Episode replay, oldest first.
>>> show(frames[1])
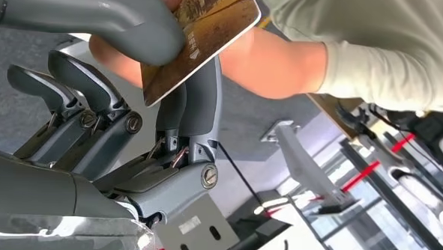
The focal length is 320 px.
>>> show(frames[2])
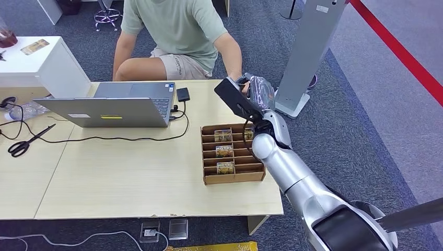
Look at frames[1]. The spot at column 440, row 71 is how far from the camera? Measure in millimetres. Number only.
546
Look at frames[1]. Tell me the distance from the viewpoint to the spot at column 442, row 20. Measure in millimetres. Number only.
549
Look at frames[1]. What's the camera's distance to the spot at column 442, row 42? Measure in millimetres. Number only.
547
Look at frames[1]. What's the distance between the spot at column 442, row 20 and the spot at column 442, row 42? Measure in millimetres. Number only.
41
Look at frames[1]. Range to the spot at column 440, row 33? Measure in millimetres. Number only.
548
